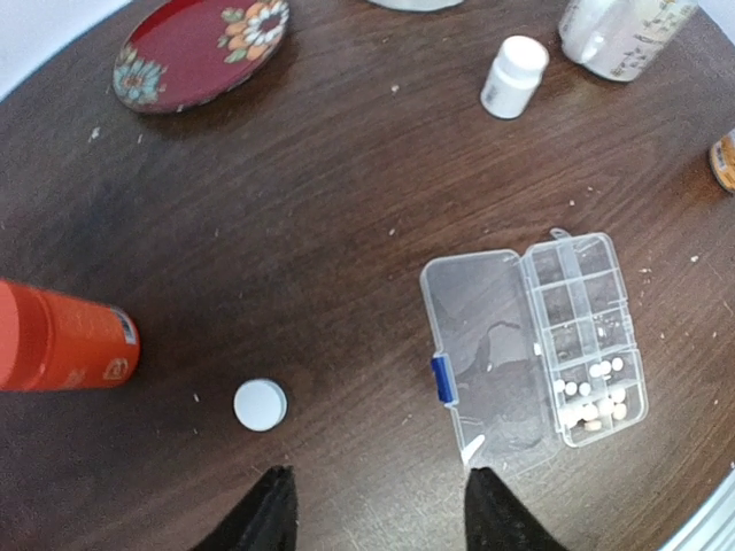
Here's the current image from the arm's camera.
Question: Should the robot shift its gripper right or left to close the space between the gripper and the small white cap @ (x=261, y=404)?
Answer: Left

Question: Is the gripper's fingertip position past the small white cap @ (x=261, y=404) after moving 5 cm forward? (Y/N)
Answer: N

Question: with the gripper stationary, does the blue latch need to move left to line up with it? (Y/N)
Answer: Y

Question: To get the small white bottle @ (x=517, y=71) over to the small white cap @ (x=261, y=404), would it have to go right or left in the image?
Answer: Left

Question: Should the robot move its gripper left or right to line up with the orange labelled bottle @ (x=62, y=343)?
Answer: Left

Question: If the orange labelled bottle @ (x=62, y=343) is your reference, is the small white bottle @ (x=517, y=71) up or down in this image?
Answer: Up

Question: To get the small white cap @ (x=261, y=404) onto the small white bottle @ (x=517, y=71), is the required image direction down or up?
Answer: Up

